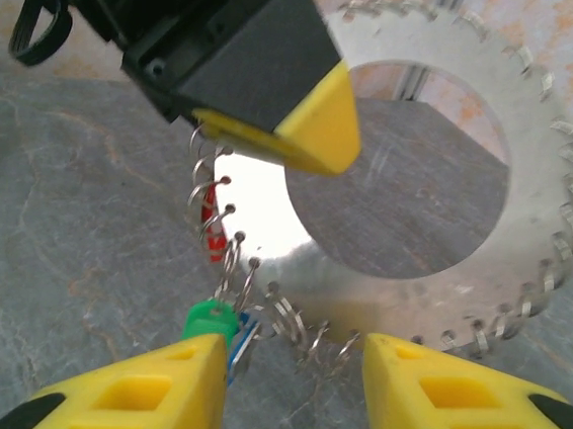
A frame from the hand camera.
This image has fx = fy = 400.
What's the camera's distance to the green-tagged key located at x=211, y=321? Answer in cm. Close to 14.6 cm.
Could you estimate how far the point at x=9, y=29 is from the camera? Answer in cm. The depth is 52.3 cm.
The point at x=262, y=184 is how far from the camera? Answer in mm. I'd estimate 152 mm.
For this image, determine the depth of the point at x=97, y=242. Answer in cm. It's 32.1 cm away.
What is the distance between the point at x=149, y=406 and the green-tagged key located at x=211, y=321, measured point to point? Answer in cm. I'd say 7.2 cm.
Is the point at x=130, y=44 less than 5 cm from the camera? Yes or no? no
